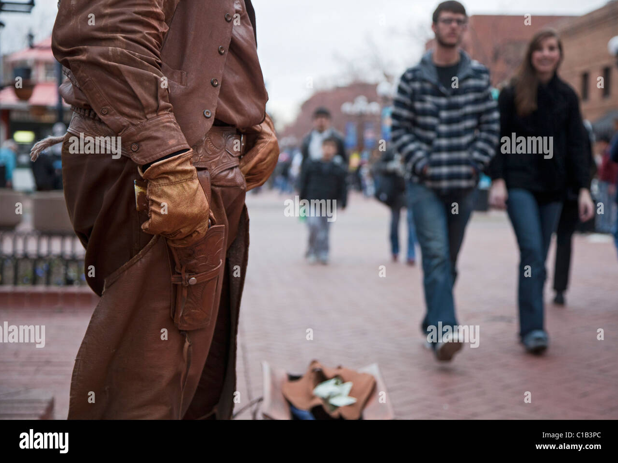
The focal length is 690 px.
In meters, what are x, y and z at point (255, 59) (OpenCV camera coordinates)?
(-0.18, -0.58, 2.35)

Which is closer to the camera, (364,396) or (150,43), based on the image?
(150,43)

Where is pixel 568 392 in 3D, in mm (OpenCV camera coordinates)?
(1501, 930, 4013)

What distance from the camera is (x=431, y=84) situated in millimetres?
4831

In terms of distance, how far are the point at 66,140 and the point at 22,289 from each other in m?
4.39

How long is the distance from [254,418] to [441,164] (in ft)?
7.77

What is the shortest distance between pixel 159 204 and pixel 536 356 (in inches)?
146

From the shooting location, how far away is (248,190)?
2571 mm

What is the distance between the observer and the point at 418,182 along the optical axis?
4831mm

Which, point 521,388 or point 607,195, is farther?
point 607,195

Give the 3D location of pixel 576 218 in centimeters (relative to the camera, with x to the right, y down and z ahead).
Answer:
(268, -13, 695)

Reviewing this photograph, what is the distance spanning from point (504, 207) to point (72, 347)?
127 inches

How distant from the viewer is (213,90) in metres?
2.15

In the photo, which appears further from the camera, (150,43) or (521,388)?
(521,388)

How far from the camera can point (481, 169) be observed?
484 cm

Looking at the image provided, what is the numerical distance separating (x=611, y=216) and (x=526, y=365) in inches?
427

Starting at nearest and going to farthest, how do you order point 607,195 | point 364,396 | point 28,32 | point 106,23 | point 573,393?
point 106,23
point 364,396
point 573,393
point 28,32
point 607,195

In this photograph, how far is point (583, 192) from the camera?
17.0 ft

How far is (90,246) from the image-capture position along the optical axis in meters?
2.15

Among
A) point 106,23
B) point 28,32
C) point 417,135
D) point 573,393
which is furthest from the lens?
point 28,32

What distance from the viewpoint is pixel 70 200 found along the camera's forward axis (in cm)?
218

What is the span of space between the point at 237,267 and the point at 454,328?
7.73ft
